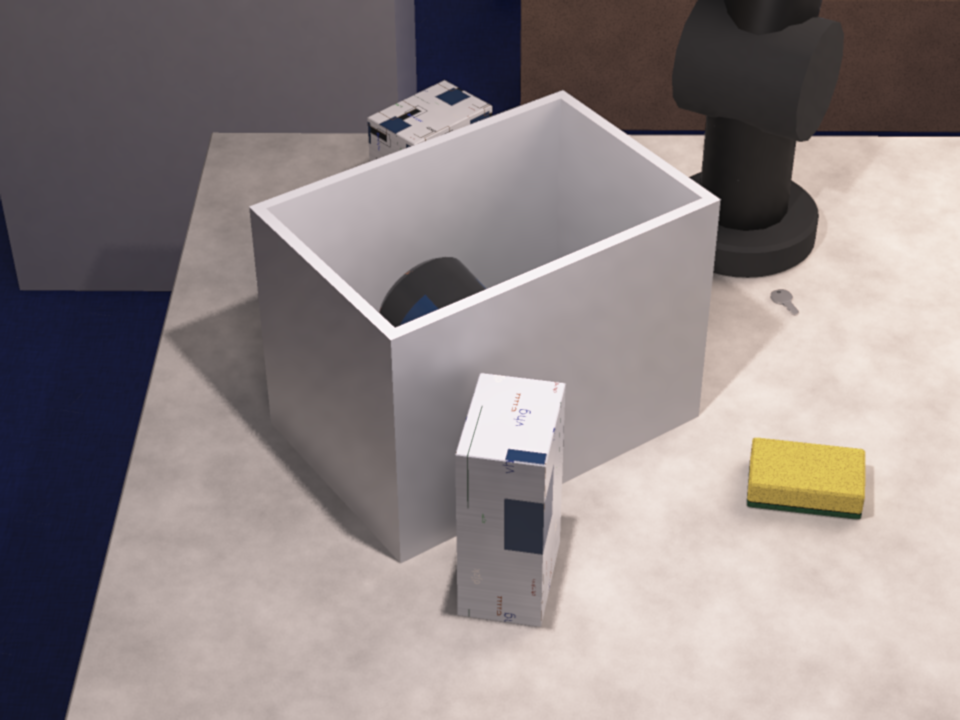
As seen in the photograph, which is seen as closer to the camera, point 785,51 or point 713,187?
point 785,51

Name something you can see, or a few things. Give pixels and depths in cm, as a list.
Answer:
- sponge (806, 478): 140.5 cm
- box (509, 498): 124.1 cm

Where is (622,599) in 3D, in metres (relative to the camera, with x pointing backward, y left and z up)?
(-1.340, -0.107, -0.180)

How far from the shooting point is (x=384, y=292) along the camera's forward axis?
58.25 inches

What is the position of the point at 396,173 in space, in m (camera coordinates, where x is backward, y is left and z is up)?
(-1.416, 0.066, 0.148)

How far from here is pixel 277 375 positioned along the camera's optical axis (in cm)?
144.2

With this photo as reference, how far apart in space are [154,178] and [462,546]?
1652 millimetres

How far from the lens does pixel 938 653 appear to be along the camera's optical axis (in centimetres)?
129.7

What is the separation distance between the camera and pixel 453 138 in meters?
1.433

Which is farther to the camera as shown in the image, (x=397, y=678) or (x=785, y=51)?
(x=785, y=51)

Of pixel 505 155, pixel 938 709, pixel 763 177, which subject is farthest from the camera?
pixel 763 177

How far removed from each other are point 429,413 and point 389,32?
56.52 inches

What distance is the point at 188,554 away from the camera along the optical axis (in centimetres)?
137.8

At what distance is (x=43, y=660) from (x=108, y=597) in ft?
3.421

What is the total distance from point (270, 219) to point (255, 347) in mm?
254

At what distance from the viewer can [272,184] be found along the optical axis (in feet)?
5.835

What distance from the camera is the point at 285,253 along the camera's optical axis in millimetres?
1332

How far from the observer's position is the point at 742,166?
1.611 metres
